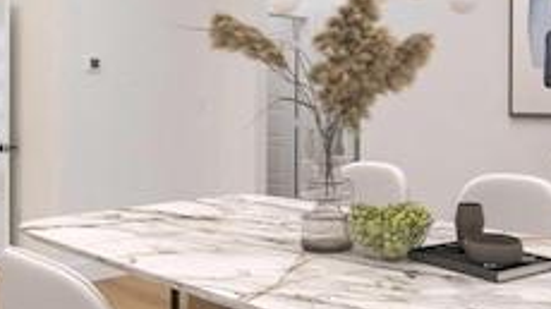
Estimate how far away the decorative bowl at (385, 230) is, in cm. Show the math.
Edges: (347, 221), (434, 221)
Physical size ≈ 21.3 cm
Apparent size = 434 - 347 = 87 px
Focal length ≈ 740 px
Depth = focal length * physical size / apparent size = 740 * 21.3 / 87 = 181.2 cm
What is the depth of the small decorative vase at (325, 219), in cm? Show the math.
Edges: (325, 177), (325, 253)
Physical size ≈ 20.1 cm
Apparent size = 253 - 177 = 76 px
Depth = focal length * physical size / apparent size = 740 * 20.1 / 76 = 195.7 cm
